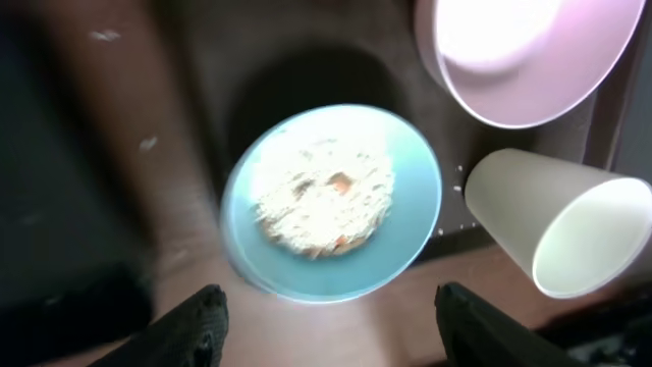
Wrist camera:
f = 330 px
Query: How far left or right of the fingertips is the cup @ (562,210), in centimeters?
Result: right by 11.7
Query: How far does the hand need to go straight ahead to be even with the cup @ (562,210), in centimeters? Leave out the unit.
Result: 7.0
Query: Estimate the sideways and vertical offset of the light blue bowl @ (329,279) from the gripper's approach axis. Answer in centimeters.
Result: right by 0.1, down by 7.3
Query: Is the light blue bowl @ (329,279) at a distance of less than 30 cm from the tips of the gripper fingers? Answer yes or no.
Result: Yes
